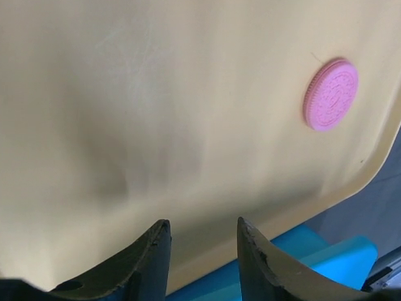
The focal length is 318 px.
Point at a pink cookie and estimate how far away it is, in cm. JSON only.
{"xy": [331, 94], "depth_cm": 19.8}
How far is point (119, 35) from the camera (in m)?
0.116
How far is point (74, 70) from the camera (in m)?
0.114
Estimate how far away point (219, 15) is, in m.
0.134
